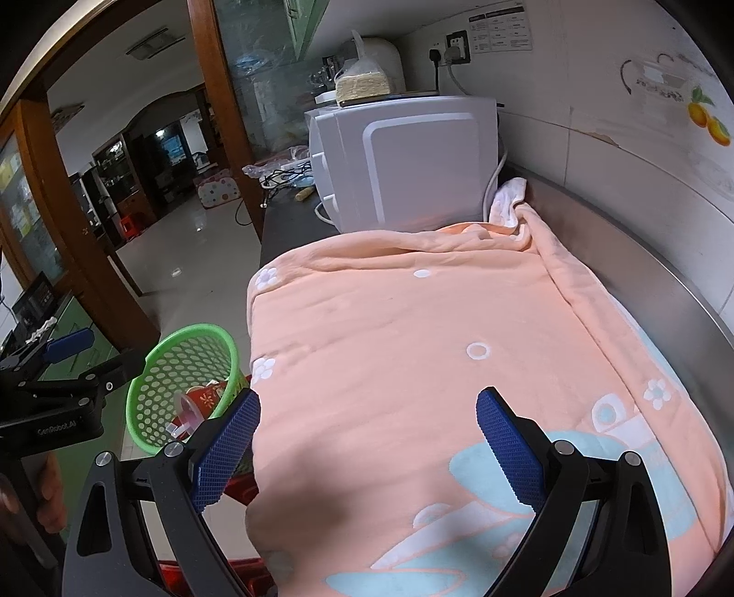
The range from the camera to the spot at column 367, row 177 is three hundred eighty-six millimetres.
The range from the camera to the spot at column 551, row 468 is sixty millimetres.
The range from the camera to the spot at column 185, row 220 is three thousand four hundred sixty-seven millimetres.
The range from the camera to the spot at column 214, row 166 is four thousand one hundred sixteen millimetres.
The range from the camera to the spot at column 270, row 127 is nine hundred seventy millimetres.
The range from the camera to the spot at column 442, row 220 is four hundred sixty-four millimetres.
